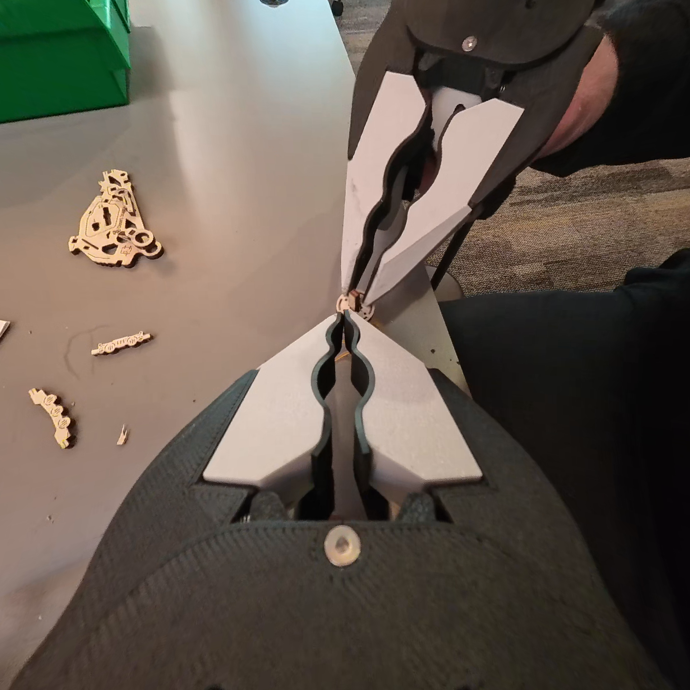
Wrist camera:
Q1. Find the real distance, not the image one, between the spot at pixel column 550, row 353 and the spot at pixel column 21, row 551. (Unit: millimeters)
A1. roughly 308 millimeters

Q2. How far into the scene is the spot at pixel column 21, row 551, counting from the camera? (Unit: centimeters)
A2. roughly 13 centimeters

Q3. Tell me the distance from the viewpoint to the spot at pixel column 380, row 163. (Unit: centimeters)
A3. roughly 14 centimeters

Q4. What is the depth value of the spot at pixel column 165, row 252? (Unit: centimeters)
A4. roughly 20 centimeters

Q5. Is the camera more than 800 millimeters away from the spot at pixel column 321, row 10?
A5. nope

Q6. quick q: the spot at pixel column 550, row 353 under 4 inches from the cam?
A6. nope

